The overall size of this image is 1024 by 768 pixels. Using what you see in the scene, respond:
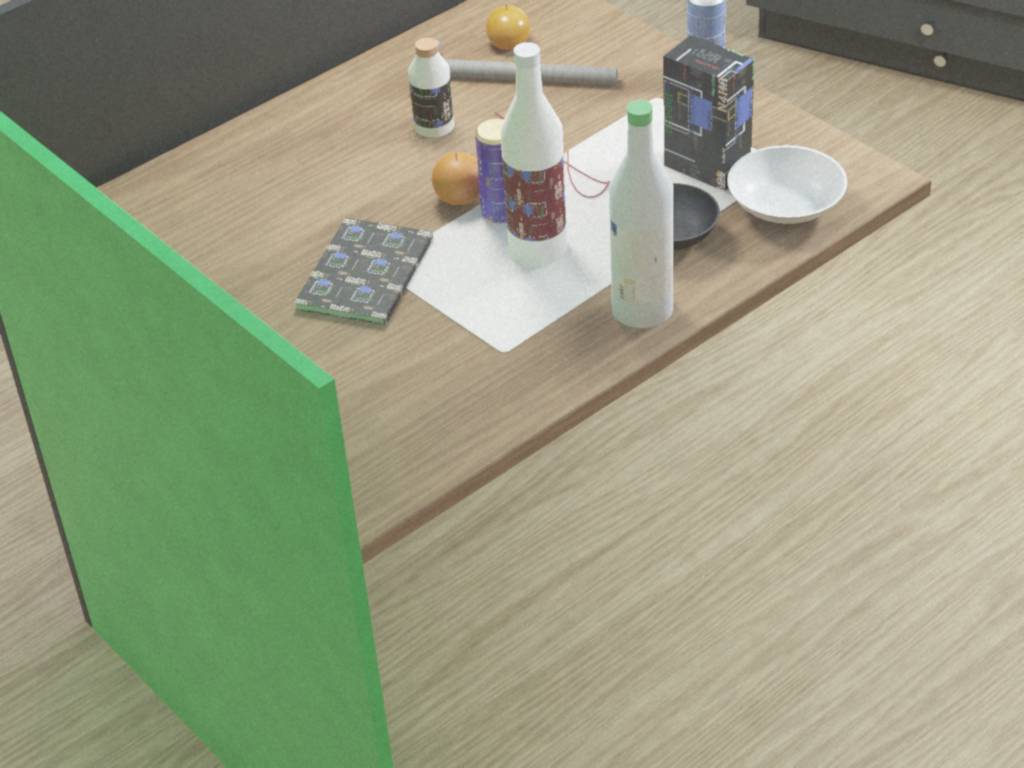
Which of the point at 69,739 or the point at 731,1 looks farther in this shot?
the point at 731,1

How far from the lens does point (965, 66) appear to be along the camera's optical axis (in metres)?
4.15

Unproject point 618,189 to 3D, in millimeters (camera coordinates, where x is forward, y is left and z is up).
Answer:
(2380, -125, 228)

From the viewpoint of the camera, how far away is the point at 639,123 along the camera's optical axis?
2321 millimetres

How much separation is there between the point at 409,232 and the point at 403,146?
21.1cm

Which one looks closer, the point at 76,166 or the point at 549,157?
the point at 549,157

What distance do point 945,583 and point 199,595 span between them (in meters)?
1.21

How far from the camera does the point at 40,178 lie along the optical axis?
7.858ft

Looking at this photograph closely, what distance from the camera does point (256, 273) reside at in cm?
261.8

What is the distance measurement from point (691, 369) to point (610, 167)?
0.92 meters

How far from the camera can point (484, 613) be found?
321.1cm

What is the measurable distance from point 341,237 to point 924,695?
1.14 meters

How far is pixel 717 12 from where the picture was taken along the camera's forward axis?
110.28 inches

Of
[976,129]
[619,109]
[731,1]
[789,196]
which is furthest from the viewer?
[731,1]

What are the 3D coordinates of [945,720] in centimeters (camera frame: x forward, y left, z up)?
(300.9, -64.1, -49.8)

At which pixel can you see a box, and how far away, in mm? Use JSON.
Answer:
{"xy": [706, 110], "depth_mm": 2624}

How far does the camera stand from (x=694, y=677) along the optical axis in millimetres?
3094

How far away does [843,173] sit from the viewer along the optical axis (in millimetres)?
2642
